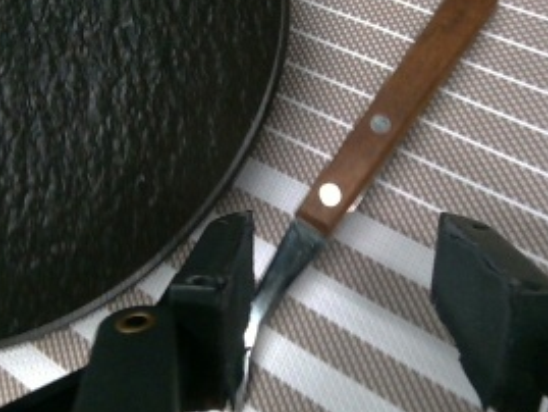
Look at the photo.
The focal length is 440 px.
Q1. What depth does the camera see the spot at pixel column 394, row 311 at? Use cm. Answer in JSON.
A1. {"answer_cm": 13.2}

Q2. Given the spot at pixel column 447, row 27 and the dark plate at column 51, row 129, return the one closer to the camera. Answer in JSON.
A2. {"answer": "spot at pixel column 447, row 27"}

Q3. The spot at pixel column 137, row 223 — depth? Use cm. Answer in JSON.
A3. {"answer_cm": 13.8}

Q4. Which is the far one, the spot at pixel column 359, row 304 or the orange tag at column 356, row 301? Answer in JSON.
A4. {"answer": null}

